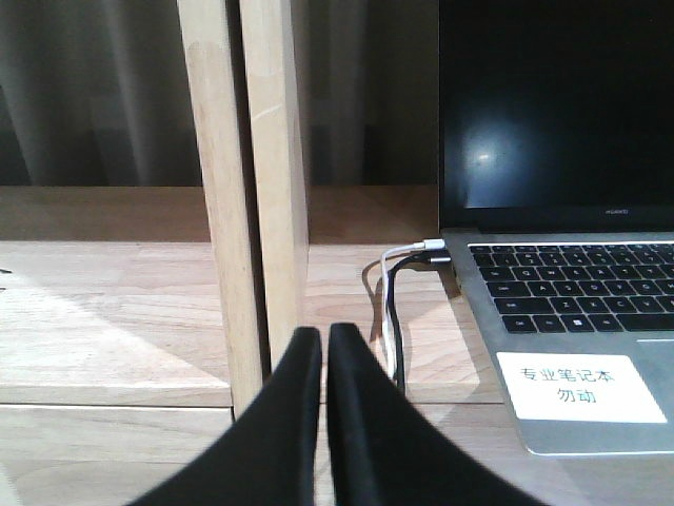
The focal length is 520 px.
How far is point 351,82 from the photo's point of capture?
58.7 cm

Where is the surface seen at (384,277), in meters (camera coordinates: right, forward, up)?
(0.045, 0.392, -0.035)

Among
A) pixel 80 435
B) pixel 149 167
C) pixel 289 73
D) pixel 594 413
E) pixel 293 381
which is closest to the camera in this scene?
pixel 293 381

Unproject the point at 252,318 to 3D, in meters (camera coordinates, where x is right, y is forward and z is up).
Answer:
(-0.041, 0.293, -0.049)

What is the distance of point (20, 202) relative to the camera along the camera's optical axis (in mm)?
550

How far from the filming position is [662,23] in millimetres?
410

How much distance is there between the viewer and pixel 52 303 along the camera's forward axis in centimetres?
39.1

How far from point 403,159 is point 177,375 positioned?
1.318ft

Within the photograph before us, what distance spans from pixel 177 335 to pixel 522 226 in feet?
0.989

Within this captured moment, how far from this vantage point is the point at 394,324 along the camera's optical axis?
34.3 cm

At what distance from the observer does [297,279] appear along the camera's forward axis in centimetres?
30.9

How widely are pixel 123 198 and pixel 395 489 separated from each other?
54.6 cm

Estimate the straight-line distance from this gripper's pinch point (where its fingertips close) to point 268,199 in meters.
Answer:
0.150

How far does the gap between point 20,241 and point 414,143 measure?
426 mm

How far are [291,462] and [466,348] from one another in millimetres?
297

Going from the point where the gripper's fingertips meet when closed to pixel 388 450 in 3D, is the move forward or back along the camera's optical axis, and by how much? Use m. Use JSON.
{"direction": "back", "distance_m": 0.051}

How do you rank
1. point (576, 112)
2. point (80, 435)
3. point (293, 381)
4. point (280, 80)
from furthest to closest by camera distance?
point (576, 112)
point (80, 435)
point (280, 80)
point (293, 381)

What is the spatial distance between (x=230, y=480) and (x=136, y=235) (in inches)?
17.67

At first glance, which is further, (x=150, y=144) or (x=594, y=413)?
(x=150, y=144)

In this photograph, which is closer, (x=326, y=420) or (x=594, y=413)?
(x=326, y=420)

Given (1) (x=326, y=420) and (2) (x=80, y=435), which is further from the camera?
(2) (x=80, y=435)

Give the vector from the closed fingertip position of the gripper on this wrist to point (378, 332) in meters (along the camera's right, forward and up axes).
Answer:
(0.036, 0.238, -0.040)

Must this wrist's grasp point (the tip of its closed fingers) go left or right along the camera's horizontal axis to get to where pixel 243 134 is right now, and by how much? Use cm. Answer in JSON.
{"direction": "left", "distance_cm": 3.9}

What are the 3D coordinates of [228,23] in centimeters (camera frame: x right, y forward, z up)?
(-4.1, 22.0, 8.8)

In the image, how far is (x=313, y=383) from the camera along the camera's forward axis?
0.091 metres

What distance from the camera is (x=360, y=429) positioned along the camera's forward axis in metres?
0.075

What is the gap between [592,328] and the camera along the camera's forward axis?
1.122 ft
